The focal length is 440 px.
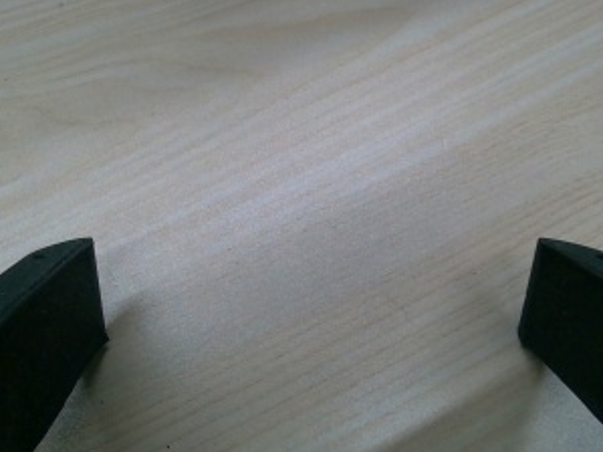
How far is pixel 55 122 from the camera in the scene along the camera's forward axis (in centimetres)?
12.5

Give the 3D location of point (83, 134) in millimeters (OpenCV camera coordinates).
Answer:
(-64, -27, 124)

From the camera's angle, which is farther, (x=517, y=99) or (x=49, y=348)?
(x=517, y=99)

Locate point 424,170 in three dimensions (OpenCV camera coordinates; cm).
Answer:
(3.4, -1.5, 12.4)

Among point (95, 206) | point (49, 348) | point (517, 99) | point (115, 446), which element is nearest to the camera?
point (49, 348)

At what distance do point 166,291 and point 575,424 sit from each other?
97 millimetres

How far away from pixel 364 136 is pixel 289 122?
0.022 m

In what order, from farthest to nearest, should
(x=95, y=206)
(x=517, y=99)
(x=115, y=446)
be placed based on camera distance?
(x=517, y=99), (x=95, y=206), (x=115, y=446)

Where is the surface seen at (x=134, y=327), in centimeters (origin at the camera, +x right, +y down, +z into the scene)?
(-4.0, 2.4, 10.1)

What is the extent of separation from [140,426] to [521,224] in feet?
0.345

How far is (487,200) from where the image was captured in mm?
121

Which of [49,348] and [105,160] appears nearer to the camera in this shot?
[49,348]

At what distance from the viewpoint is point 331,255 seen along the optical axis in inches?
4.39

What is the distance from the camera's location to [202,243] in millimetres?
111

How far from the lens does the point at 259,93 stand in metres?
0.133

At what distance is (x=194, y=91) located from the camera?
0.132 m

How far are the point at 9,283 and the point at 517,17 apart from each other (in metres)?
0.167

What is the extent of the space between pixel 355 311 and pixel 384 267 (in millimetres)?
14

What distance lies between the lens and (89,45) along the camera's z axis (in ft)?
0.456

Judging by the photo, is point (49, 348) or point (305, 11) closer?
point (49, 348)

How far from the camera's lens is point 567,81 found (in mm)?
141

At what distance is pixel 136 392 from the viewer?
9.5 cm
